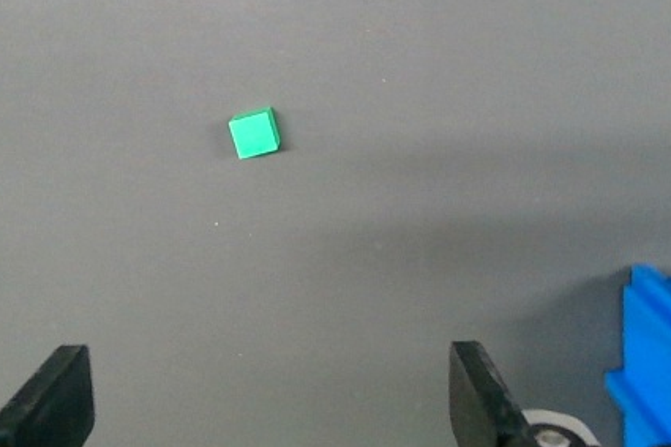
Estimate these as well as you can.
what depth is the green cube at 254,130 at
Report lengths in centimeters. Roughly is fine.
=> 56 centimeters
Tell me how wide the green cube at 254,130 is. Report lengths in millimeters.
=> 41 millimeters
